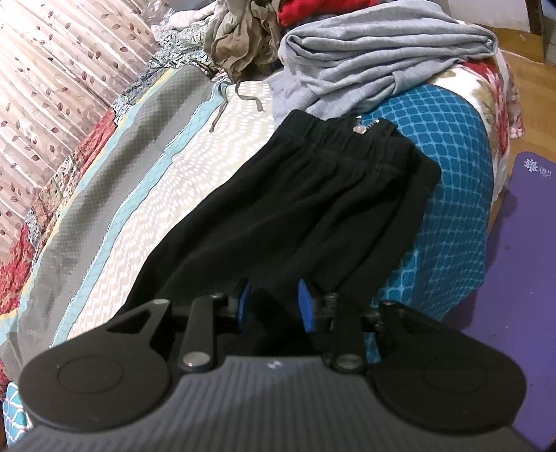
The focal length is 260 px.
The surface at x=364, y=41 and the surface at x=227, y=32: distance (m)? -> Just about 0.279m.
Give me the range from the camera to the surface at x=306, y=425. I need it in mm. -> Approximately 36mm.
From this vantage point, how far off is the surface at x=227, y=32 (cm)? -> The camera is 35.9cm from the surface at x=227, y=32.
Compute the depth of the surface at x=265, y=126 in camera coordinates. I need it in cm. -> Maybe 32.3cm.
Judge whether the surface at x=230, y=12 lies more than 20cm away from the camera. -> Yes.
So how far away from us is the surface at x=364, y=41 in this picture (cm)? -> About 20.0cm from the camera.
